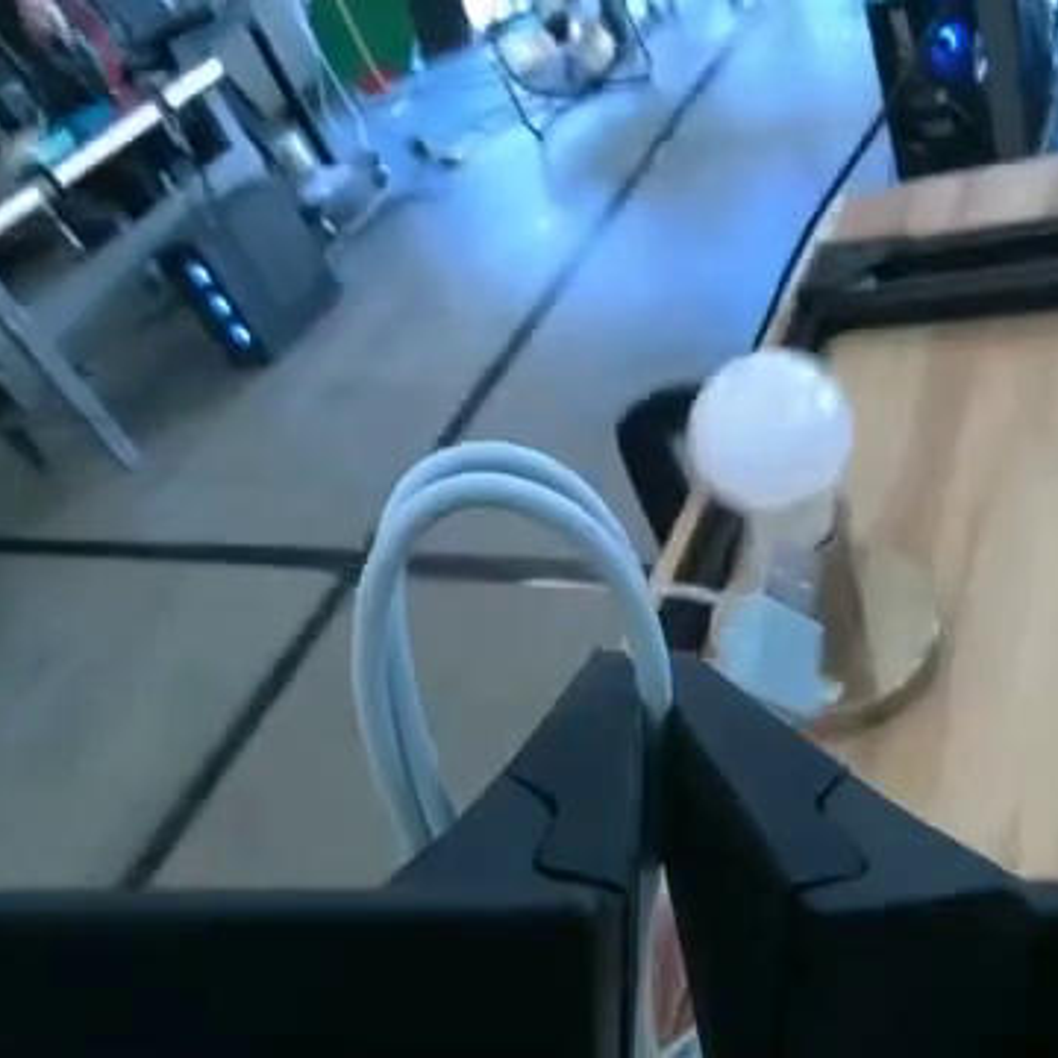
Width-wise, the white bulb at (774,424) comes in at 5.6 centimetres.
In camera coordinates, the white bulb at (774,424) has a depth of 32.9 centimetres.
